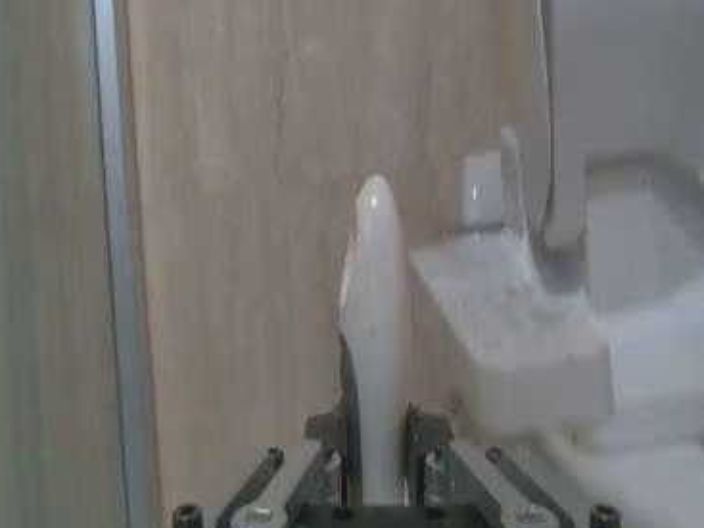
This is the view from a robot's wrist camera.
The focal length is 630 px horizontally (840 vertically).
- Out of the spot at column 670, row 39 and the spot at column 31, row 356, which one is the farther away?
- The spot at column 31, row 356.
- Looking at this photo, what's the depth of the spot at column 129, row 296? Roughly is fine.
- 0.68 metres.
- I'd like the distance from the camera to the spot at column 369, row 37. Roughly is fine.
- 0.75 metres.
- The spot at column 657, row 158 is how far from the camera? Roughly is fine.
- 0.45 metres.
